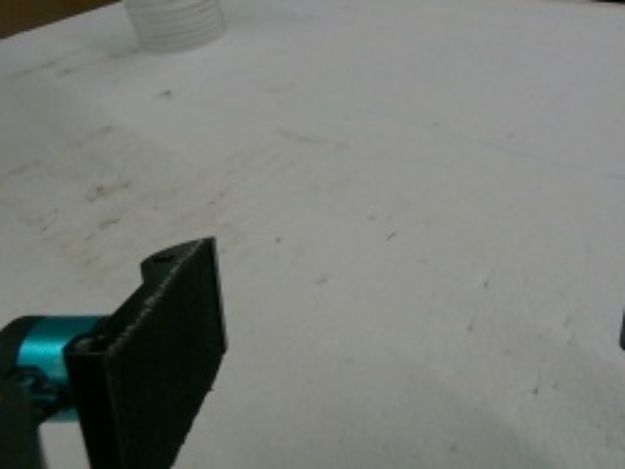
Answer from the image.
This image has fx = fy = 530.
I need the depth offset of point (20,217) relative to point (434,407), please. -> Point (20,217) is 12.2 cm farther back.
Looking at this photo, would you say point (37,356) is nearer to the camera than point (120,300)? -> yes
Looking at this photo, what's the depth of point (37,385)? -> Approximately 7.4 cm.
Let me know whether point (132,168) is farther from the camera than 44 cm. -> no
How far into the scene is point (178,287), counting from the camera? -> Roughly 8.8 cm.
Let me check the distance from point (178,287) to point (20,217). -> My estimate is 20.7 cm.
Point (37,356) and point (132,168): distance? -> roughly 21.5 cm
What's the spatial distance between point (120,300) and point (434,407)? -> Best guess: 12.0 cm.
